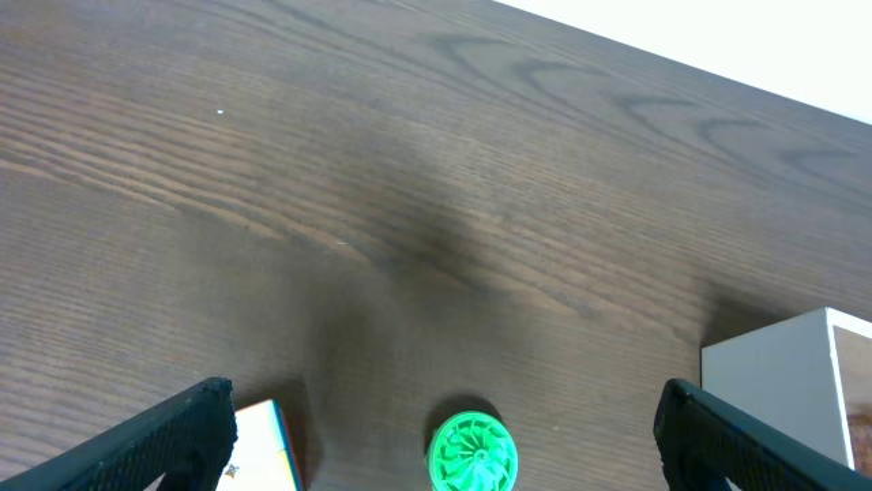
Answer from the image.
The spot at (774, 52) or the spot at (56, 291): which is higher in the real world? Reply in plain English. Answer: The spot at (774, 52) is higher.
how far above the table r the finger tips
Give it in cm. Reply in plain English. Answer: I'd estimate 19.5 cm.
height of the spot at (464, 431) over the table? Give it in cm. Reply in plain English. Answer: It's 2.6 cm up.
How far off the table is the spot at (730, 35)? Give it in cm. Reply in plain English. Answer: It's 4.6 cm up.
